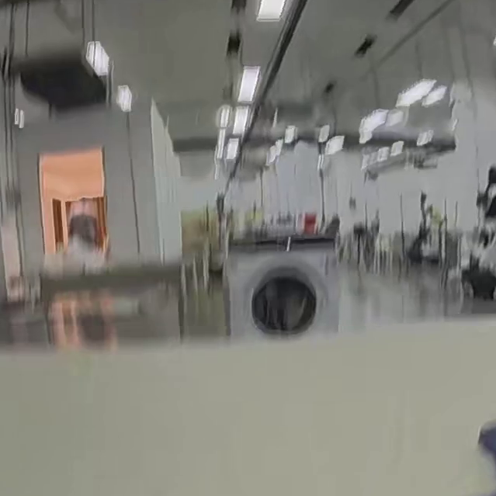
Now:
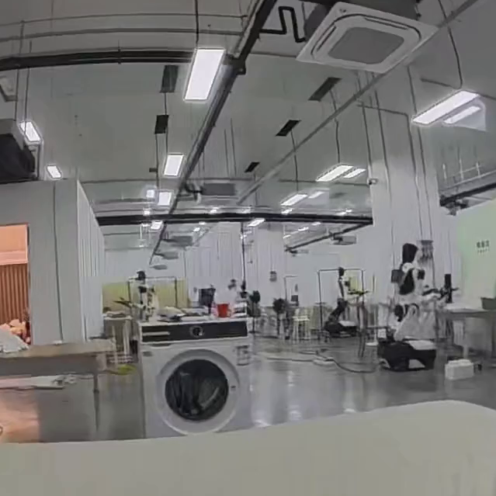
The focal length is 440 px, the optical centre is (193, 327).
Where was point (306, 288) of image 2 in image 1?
[387, 215]
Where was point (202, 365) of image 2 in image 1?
[287, 282]
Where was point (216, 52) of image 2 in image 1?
out of view
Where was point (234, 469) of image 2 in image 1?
[336, 365]
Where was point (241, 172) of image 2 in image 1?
[319, 93]
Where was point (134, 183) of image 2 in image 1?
[209, 106]
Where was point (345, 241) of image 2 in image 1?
[426, 166]
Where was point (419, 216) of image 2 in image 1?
out of view
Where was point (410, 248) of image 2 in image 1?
out of view
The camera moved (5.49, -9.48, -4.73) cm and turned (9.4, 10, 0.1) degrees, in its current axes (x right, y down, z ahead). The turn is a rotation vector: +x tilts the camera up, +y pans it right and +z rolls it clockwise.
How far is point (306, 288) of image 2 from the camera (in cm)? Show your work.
Match in image 1: (387, 215)
Lens distortion: too large to triangulate
Depth ≈ 897.4 cm
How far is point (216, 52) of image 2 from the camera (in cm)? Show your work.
Match in image 1: out of view, so can't triangulate
Depth ≈ 385.9 cm
